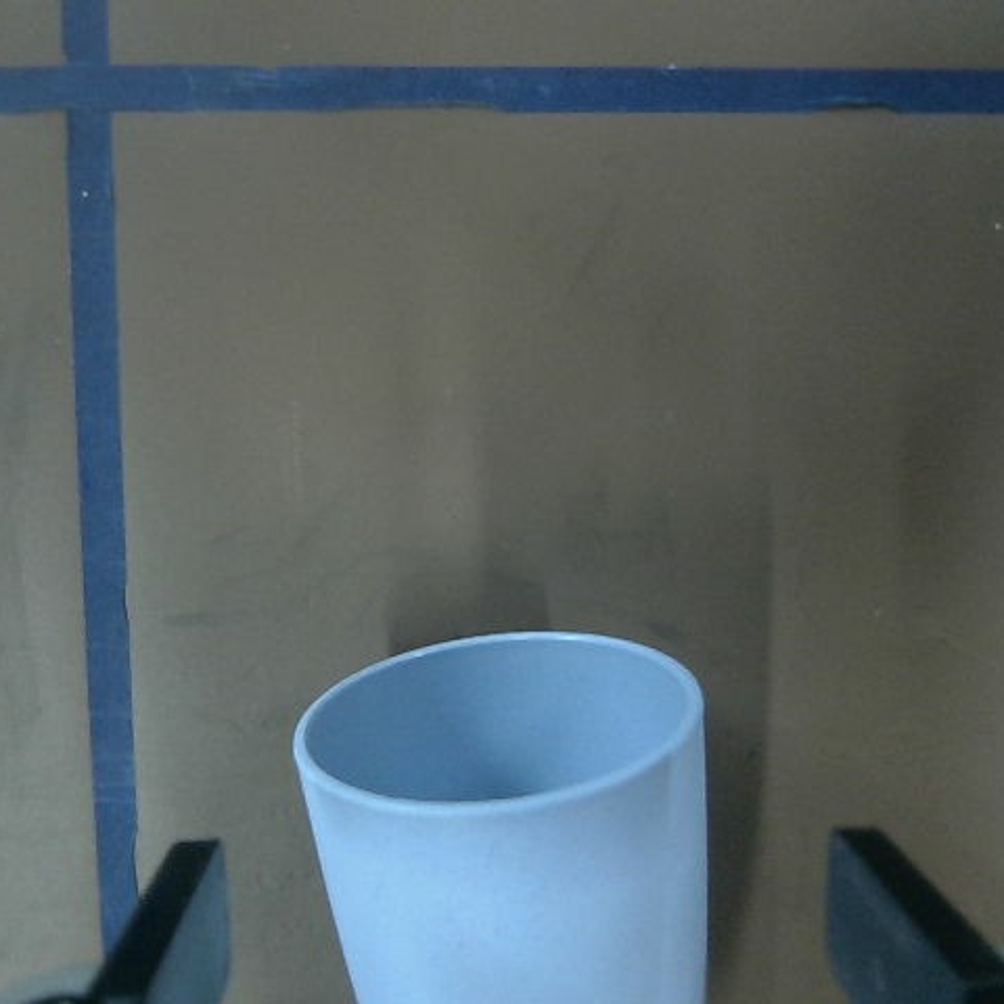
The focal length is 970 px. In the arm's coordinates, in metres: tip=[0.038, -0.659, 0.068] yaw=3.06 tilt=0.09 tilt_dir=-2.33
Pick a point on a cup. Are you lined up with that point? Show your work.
Cup: pixel (561, 883)
Where the gripper would land: (520, 855)
Offset right in the image ≈ 0.006 m
Offset up in the image ≈ -0.003 m
Image right, in the arm's axes = (cos(yaw), sin(yaw)) = (cos(3.06), sin(3.06)) = (-0.997, 0.082)
Image up, in the arm's axes = (-sin(yaw), cos(yaw)) = (-0.082, -0.997)
Move = offset right · image right + offset up · image up = 0.006 · (-0.997, 0.082) + (-0.003) · (-0.082, -0.997) = (-0.006, 0.003) m
New position = tip + move = (0.038, -0.659) + (-0.006, 0.003) = (0.032, -0.656) m
Distance to move = √((-0.006)² + 0.003²) = 0.007 m
Lined up (within 0.02 m)? 0.007 < 0.02, so yes
